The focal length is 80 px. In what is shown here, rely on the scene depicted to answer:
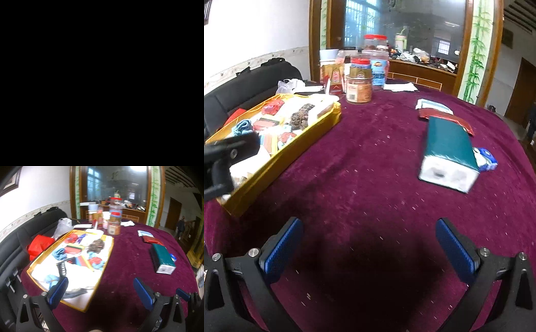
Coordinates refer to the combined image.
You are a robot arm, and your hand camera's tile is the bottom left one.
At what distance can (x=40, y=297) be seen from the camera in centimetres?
5.3

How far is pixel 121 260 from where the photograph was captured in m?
0.302

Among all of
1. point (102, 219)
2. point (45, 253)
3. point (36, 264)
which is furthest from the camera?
point (102, 219)

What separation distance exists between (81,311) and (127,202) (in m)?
1.427

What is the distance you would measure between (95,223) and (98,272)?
13.92 inches

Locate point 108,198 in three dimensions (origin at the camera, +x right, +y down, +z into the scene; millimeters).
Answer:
(144, -1040, 1195)

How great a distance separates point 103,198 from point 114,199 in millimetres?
1042

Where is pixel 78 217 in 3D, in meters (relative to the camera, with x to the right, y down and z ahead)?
(-0.519, -0.849, 1.629)

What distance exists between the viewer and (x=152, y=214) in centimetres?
106.4

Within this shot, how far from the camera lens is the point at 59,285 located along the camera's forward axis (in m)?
0.080

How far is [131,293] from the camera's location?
0.641 ft

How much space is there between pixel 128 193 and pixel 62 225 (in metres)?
1.198

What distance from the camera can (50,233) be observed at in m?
0.977

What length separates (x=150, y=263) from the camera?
287 millimetres

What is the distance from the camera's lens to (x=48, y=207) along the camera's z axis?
1049mm

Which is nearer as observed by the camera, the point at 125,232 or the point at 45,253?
the point at 45,253

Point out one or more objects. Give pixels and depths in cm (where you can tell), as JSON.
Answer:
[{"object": "green tissue pack", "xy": [162, 258], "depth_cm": 23.3}, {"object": "red bag", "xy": [39, 246], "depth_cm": 61.3}, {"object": "yellow tray", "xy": [109, 254]}, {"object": "black sofa", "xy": [19, 237]}]

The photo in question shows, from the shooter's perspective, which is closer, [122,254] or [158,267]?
[158,267]
